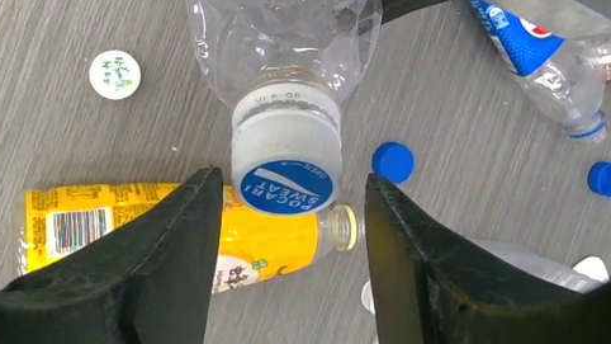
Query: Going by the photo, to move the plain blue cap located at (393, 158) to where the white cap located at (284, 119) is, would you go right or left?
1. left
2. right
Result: 1
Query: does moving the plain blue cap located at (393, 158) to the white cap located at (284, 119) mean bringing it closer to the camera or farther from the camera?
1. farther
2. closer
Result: 2
